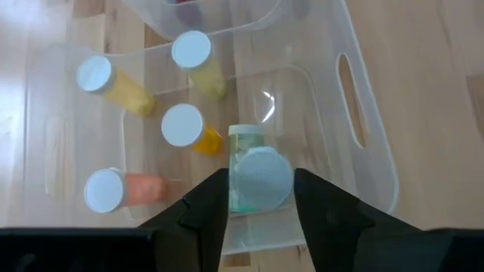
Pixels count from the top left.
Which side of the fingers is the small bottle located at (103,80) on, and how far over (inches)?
left: 4.1 inches
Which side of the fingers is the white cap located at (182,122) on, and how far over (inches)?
left: 1.9 inches
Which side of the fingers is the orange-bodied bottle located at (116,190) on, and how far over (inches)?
left: 3.4 inches
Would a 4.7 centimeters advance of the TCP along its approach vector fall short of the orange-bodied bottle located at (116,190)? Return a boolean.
false
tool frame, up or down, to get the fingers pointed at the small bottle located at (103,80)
up
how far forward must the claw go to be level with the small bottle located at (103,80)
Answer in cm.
approximately 6.8 centimeters
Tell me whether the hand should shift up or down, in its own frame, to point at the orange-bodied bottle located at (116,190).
down
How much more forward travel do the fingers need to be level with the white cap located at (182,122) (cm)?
approximately 4.5 centimeters
